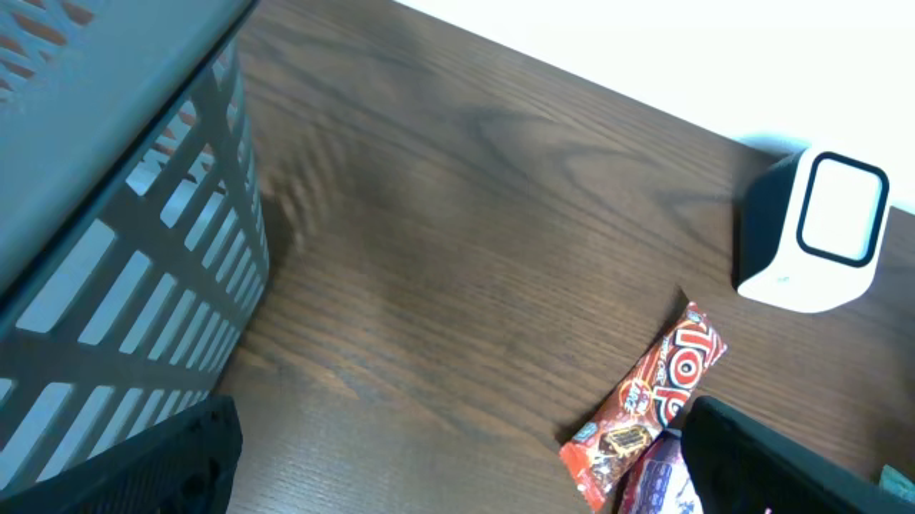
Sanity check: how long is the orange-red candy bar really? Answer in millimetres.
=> The maximum extent of the orange-red candy bar is roughly 162mm.
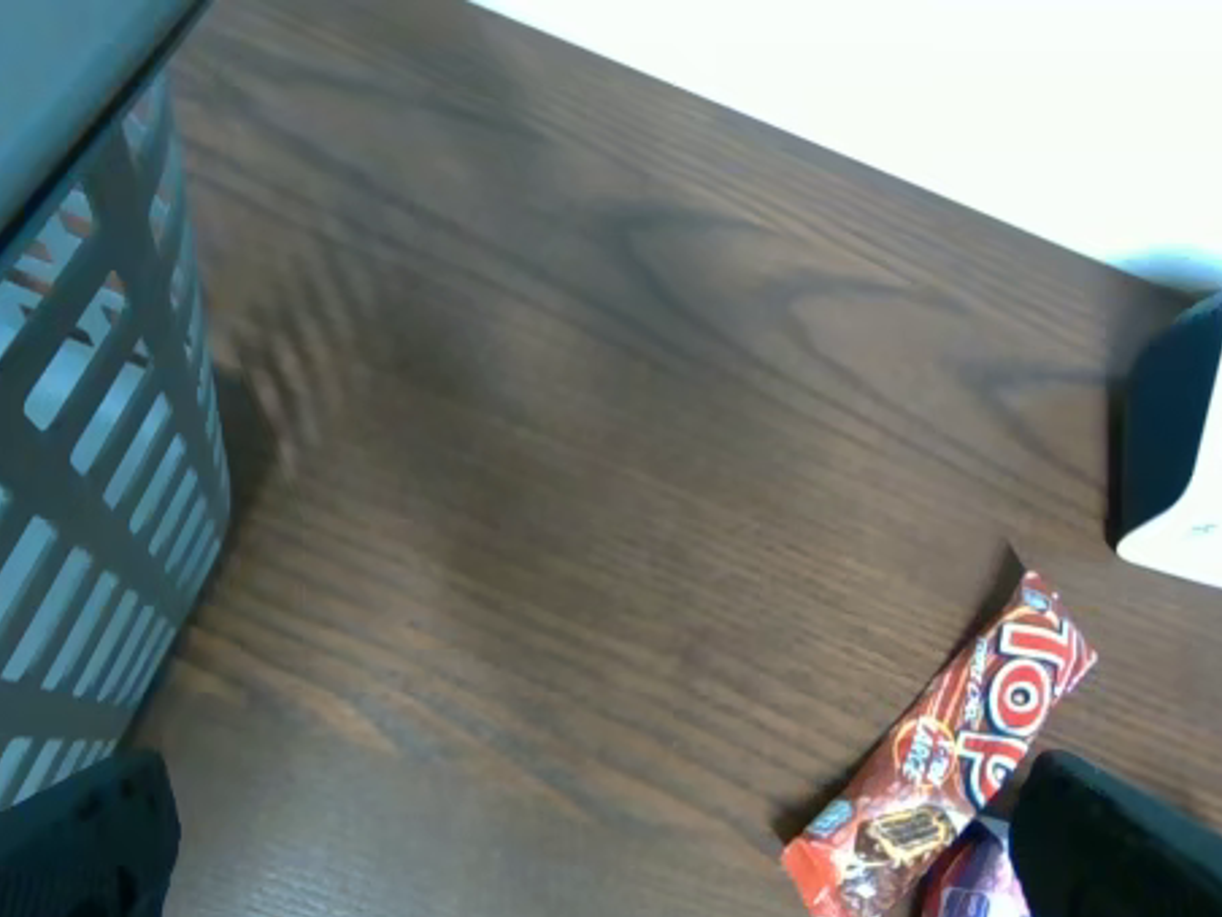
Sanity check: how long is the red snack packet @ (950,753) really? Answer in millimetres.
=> The maximum extent of the red snack packet @ (950,753) is roughly 162mm.
